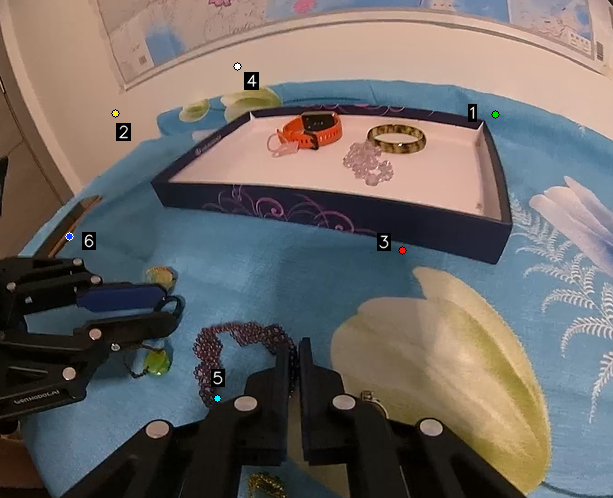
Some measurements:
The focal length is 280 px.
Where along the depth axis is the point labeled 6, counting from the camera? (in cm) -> About 27.8 cm from the camera.
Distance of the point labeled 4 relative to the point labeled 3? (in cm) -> I get 43.7 cm.
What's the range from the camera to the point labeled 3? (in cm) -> The point labeled 3 sits about 16.3 cm away.
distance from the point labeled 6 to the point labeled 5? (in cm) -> Best guess: 33.3 cm.
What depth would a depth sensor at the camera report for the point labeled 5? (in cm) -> That's 11.5 cm.
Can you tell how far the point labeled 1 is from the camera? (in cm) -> Its depth is about 27.4 cm.
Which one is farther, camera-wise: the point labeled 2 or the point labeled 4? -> The point labeled 2 is further.
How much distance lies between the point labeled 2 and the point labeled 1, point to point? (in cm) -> Roughly 86.0 cm.
